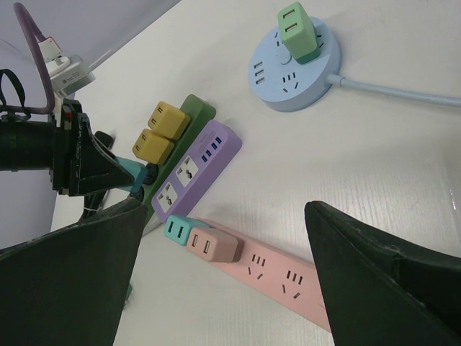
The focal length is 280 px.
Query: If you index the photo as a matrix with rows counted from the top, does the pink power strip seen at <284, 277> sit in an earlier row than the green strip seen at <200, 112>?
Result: no
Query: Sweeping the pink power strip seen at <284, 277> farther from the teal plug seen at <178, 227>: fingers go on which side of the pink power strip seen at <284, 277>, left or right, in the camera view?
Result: left
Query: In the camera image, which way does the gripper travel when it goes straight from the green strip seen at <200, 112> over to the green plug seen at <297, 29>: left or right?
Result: right
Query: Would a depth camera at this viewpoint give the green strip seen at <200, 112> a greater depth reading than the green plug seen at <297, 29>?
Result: yes
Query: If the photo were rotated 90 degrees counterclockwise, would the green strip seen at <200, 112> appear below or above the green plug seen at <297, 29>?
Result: below
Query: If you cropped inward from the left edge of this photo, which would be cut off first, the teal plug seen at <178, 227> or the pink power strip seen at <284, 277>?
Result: the teal plug
